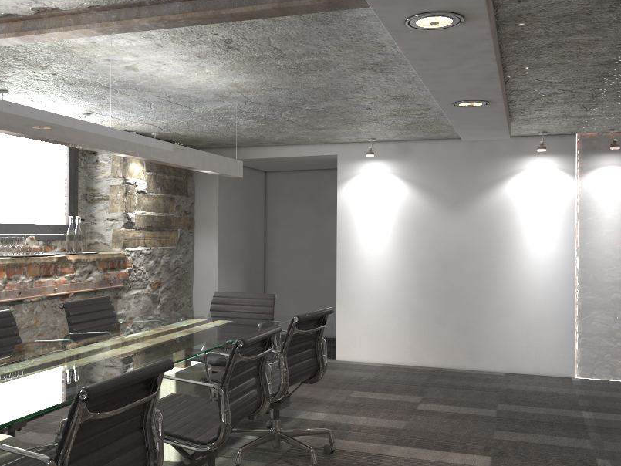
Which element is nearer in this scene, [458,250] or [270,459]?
[270,459]

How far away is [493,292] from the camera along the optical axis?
250 inches

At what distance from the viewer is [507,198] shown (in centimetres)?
631

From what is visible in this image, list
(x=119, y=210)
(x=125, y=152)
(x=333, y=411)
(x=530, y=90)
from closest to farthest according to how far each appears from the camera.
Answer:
(x=125, y=152) < (x=530, y=90) < (x=333, y=411) < (x=119, y=210)

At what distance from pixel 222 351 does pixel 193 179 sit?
2991mm

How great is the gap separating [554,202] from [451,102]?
2.67 meters

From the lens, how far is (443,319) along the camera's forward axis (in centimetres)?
648

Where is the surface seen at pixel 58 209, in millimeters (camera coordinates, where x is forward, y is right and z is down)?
(5704, -2136, -199)

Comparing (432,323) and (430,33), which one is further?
(432,323)

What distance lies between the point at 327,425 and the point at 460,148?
10.2 ft

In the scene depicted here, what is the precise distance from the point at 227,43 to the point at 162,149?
0.71 metres

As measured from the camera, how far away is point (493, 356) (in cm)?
635

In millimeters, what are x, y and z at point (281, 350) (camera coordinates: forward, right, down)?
(3514, -147, 603)

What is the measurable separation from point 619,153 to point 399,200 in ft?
11.1

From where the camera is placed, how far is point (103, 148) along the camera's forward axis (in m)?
3.08

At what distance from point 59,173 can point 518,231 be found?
408 cm

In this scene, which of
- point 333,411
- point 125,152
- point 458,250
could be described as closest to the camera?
point 125,152

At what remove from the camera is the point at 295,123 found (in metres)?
5.57

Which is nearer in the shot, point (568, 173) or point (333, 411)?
point (333, 411)

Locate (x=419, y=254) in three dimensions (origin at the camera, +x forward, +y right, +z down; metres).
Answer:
(6.55, 1.03, 0.20)

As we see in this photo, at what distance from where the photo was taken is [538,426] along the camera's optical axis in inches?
180

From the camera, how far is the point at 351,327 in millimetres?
6745

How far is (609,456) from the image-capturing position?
11.8 ft
